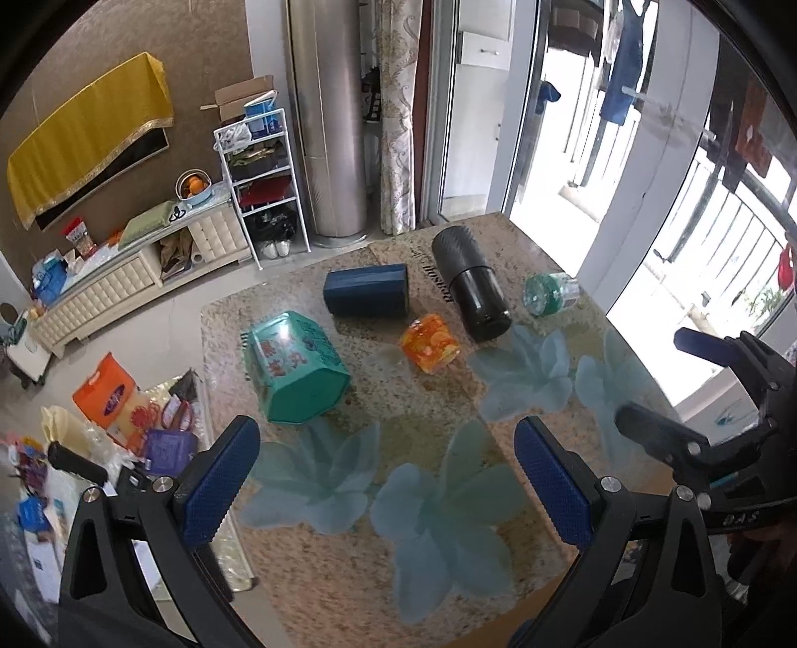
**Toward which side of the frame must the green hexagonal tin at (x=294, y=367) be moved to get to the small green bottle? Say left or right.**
right

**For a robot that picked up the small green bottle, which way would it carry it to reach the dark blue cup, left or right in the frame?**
left

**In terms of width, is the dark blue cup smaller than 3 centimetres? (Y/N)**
N

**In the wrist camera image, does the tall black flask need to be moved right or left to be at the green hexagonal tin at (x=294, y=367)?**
left

